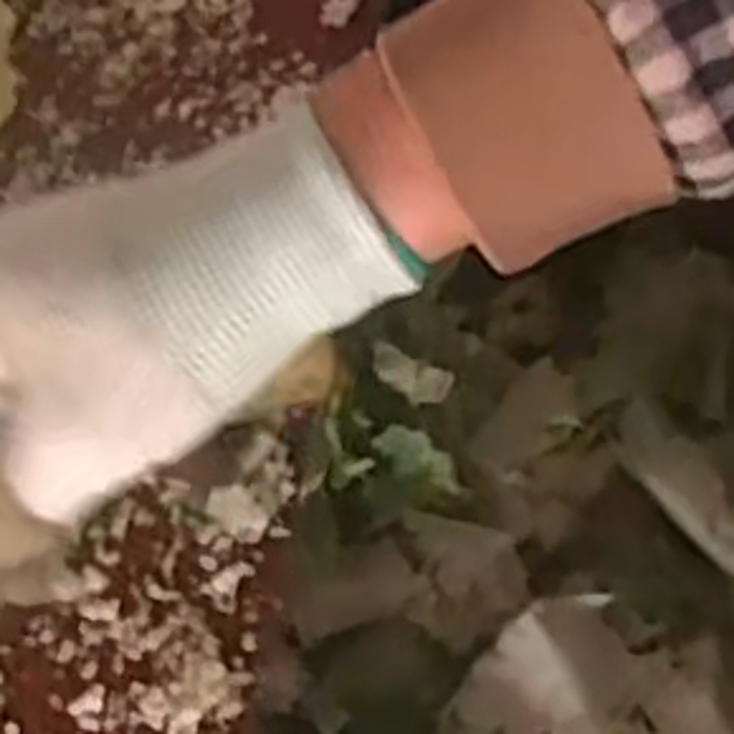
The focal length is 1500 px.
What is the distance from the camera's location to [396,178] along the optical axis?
324 millimetres

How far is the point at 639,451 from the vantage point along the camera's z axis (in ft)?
1.844

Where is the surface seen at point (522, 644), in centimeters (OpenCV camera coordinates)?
(5.4, 9.6, 52.3)

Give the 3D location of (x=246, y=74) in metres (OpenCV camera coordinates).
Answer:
(-0.039, -0.095, 0.487)

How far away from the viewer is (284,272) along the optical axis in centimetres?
32.2

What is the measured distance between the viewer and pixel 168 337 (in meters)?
0.321

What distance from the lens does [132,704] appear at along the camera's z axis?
438mm

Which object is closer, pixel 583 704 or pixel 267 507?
pixel 267 507

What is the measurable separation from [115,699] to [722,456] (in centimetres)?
23.7

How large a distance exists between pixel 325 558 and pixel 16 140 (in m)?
0.194

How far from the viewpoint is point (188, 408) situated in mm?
329

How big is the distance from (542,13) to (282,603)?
31.4cm

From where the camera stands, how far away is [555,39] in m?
0.313

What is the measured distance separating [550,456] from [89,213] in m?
0.274

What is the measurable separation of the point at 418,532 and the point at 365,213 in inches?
10.43

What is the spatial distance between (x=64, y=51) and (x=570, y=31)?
231 mm

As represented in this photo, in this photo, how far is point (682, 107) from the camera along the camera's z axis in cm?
30.9

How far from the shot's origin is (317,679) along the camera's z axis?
575mm

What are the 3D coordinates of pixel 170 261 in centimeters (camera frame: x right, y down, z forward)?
(-4.1, -2.2, 31.9)
